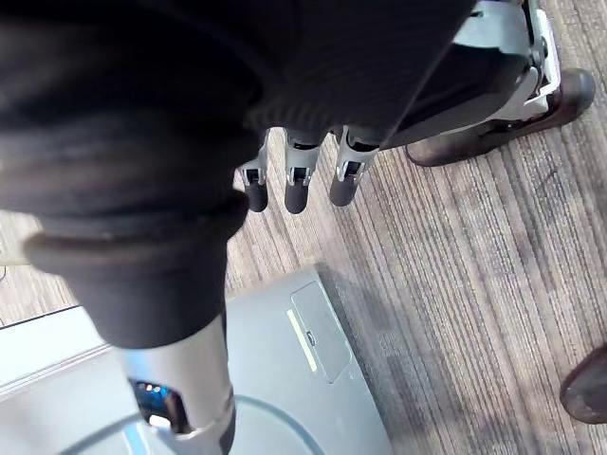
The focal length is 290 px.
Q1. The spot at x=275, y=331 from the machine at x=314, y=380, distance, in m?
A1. roughly 0.094 metres

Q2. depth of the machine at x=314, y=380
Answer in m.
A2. roughly 0.391 metres

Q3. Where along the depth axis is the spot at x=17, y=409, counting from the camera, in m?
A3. roughly 0.185 metres

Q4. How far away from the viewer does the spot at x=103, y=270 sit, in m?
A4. roughly 0.047 metres

